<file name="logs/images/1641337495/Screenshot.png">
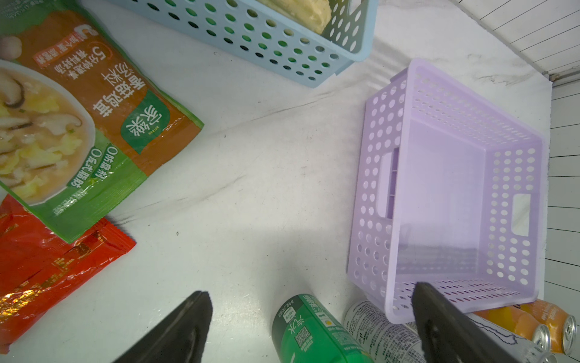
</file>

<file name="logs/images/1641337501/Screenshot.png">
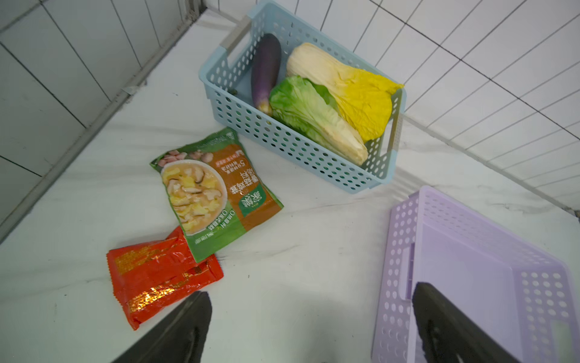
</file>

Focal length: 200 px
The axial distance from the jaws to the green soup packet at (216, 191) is 17.5 cm.
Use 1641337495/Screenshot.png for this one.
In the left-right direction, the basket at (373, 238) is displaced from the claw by 8.1 cm to the right.
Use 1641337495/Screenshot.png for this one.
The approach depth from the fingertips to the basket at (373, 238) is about 11.4 cm.
